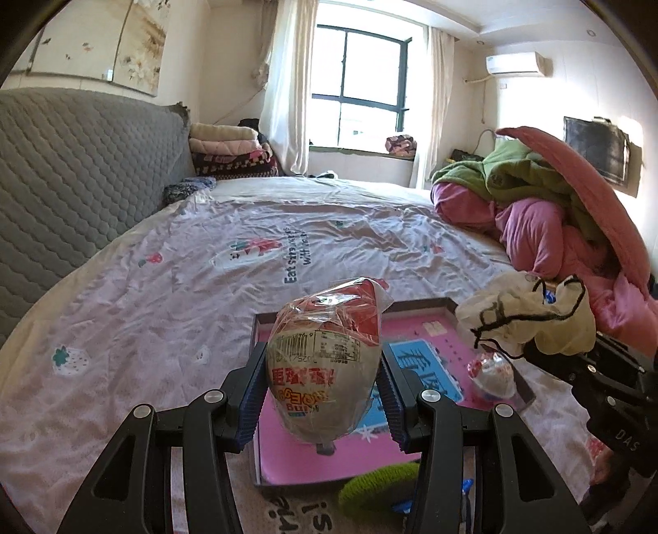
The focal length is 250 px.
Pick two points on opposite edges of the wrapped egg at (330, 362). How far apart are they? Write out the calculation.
Actual size ~ 4.6 cm
Edge pixels: (266, 350), (377, 372)
Size in the image = sqrt((377 - 266)**2 + (372 - 350)**2) = 113 px
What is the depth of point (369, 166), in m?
2.719
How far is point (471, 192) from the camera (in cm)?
83.3
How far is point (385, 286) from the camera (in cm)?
46.7
